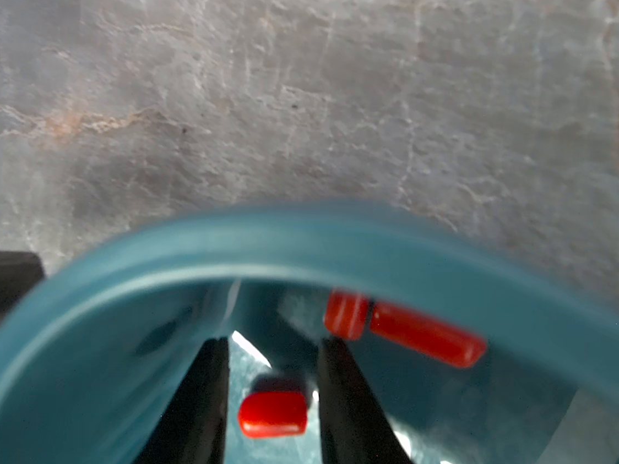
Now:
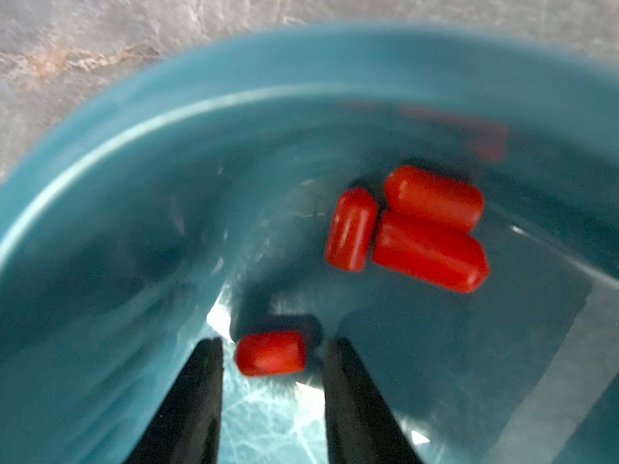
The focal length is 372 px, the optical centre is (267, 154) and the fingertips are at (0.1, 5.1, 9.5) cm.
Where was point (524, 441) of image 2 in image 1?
out of view
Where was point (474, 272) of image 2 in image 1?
[471, 348]
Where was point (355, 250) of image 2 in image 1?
[352, 322]
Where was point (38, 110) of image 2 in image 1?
[56, 168]
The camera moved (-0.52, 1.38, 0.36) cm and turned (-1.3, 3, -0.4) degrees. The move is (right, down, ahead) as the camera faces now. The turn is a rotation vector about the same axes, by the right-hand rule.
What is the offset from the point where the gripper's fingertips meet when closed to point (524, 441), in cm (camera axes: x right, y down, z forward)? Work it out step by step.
Same point in image 1: out of view, so can't triangulate
Depth ≈ 8.9 cm
Right of the camera ≈ 6.2 cm
Down from the camera ≈ 6.5 cm
From the fingertips = (right, down, depth) - fingertips = (6.2, 6.5, 8.9) - (0.1, 5.1, 9.5) = (6.1, 1.4, -0.6) cm
Is that point where the fingertips would close? no
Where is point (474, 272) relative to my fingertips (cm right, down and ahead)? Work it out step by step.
Same point in image 1: (471, 348)
Lens distortion: small, but non-square pixels can throw off triangulation
Depth ≈ 8.1 cm
Right of the camera ≈ 4.5 cm
Down from the camera ≈ 2.4 cm
From the fingertips = (right, down, depth) - fingertips = (4.5, 2.4, 8.1) - (0.1, 5.1, 9.5) = (4.4, -2.7, -1.4) cm
Is that point where the fingertips would close? no
